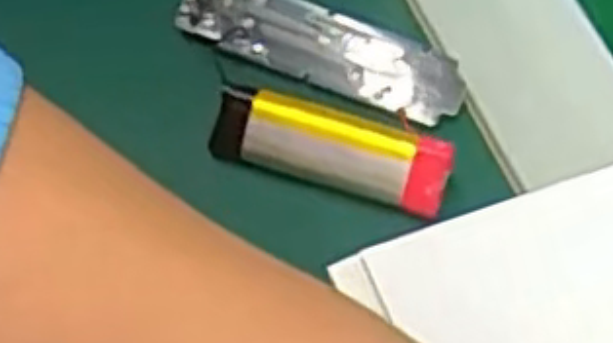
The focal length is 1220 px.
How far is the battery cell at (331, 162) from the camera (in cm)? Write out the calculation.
Endpoints: (215, 118), (447, 185)
Real size ≈ 5.5 cm
Apparent size = sqrt((447 - 215)^2 + (185 - 118)^2) = 241 px
Distance from the camera = focal length * real size / apparent size = 1220 * 5.5 / 241 = 27.8 cm
